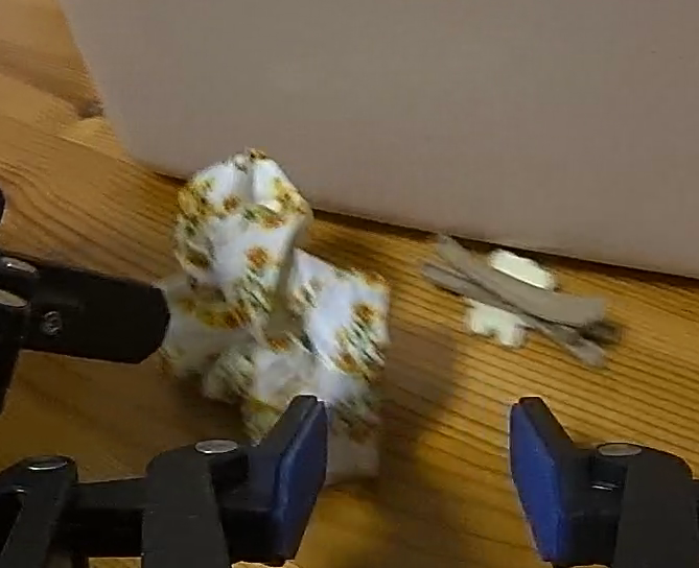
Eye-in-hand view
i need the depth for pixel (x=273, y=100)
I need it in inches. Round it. Pixel (x=273, y=100) appears at a camera distance of 8 in.
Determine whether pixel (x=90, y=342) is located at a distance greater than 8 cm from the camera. Yes
